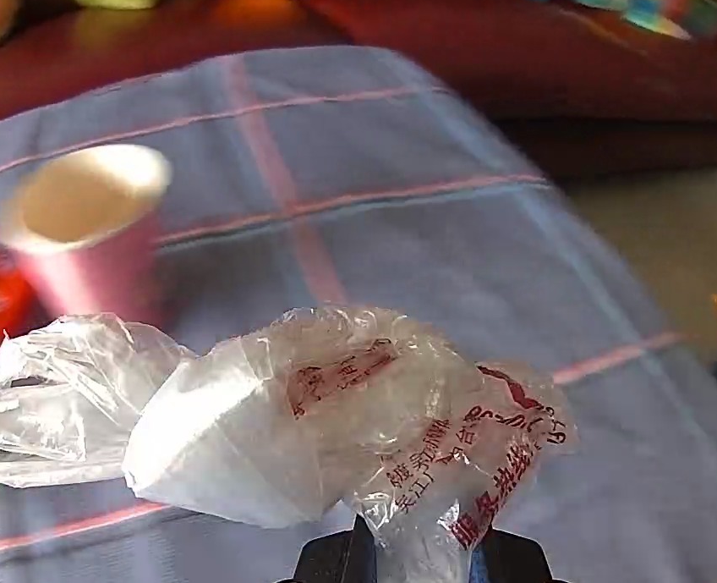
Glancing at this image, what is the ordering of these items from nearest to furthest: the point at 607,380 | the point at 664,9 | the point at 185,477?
the point at 185,477 < the point at 607,380 < the point at 664,9

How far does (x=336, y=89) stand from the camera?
0.446 m

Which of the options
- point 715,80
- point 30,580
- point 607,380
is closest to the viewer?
point 30,580

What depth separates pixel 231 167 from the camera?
0.355 meters

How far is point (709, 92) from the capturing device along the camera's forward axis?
1.046 m

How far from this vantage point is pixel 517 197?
358mm

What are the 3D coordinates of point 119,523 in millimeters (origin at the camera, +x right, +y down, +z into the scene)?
(-104, 93, 188)

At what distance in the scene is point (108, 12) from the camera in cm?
79.6

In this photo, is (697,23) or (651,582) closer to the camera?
(651,582)

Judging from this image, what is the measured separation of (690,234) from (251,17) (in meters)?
1.192

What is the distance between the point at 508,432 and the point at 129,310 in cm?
18.8

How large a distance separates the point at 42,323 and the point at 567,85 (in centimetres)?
92.9

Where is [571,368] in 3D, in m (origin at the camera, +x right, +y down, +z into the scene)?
(0.114, 0.040, 0.261)

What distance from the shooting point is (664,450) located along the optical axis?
0.229m

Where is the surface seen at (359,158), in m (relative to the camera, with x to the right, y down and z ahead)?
(0.000, -0.097, 0.371)

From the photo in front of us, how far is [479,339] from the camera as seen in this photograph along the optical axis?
0.881 ft

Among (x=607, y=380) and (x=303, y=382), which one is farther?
(x=607, y=380)

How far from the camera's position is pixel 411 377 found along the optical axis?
3.85 inches

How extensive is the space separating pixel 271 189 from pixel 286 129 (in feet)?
0.264

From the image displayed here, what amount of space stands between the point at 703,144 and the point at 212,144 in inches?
54.10

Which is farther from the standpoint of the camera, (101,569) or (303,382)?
(101,569)

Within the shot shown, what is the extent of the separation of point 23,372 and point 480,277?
242 mm

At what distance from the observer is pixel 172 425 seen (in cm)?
8.6
